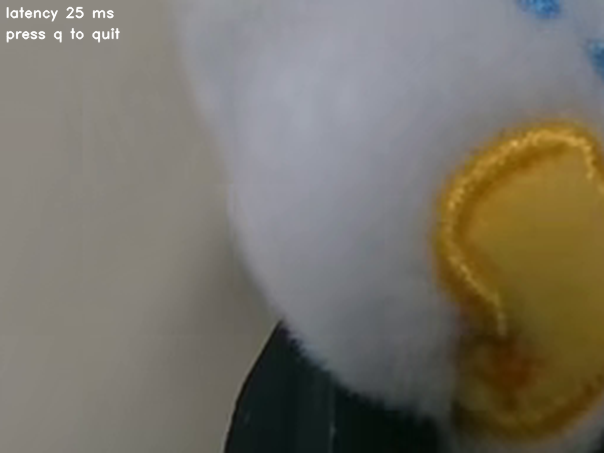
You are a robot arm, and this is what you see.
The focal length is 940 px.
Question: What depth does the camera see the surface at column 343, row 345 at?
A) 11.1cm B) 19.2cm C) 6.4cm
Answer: C

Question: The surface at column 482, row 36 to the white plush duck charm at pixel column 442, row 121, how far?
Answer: 0.7cm

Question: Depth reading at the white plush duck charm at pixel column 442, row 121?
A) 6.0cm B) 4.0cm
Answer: A

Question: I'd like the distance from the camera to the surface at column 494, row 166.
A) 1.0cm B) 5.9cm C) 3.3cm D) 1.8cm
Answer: B

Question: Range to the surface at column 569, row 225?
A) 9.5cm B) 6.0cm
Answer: B

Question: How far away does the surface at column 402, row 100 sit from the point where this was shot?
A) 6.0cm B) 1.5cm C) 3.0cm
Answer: A

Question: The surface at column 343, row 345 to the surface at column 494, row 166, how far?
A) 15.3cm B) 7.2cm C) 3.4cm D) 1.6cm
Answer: D

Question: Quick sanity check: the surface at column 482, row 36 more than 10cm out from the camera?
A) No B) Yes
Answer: A

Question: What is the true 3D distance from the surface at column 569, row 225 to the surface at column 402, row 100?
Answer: 1.4cm

